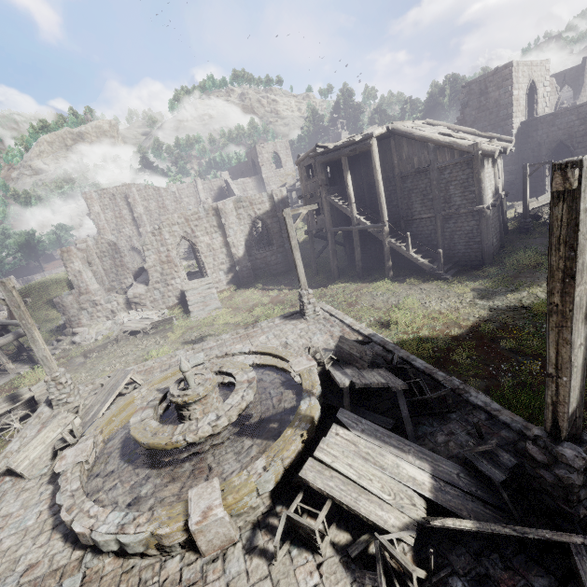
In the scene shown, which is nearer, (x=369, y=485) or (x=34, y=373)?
(x=369, y=485)

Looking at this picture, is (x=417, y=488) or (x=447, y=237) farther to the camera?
(x=447, y=237)

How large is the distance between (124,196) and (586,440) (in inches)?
1881

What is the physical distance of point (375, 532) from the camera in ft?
13.5

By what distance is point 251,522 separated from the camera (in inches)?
206

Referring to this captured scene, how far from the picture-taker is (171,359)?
41.2 feet

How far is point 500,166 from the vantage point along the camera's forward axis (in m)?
19.8

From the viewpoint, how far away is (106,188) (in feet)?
130

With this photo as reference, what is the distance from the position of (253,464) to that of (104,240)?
34.5 m

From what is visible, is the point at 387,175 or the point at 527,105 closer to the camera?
the point at 387,175

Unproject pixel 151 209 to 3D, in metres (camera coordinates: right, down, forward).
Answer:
(-19.91, -11.79, 41.89)

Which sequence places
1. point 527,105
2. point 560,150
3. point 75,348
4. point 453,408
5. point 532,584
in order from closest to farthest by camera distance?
1. point 532,584
2. point 453,408
3. point 75,348
4. point 560,150
5. point 527,105

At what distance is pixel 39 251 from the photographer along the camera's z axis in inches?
2689

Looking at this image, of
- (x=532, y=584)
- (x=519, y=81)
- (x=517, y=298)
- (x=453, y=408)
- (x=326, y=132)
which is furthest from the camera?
(x=326, y=132)

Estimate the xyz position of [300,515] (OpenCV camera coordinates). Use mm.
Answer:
(106, 3691, 4949)

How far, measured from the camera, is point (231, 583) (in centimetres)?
442

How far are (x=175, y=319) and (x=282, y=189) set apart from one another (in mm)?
14457

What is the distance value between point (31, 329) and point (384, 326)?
13.9 m

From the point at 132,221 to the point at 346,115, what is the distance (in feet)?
181

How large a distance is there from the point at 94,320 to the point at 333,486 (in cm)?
2628

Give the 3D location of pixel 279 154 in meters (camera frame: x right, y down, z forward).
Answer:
(-2.38, -23.38, 50.29)

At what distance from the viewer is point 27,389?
46.6 feet

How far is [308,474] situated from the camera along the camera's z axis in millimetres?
4905
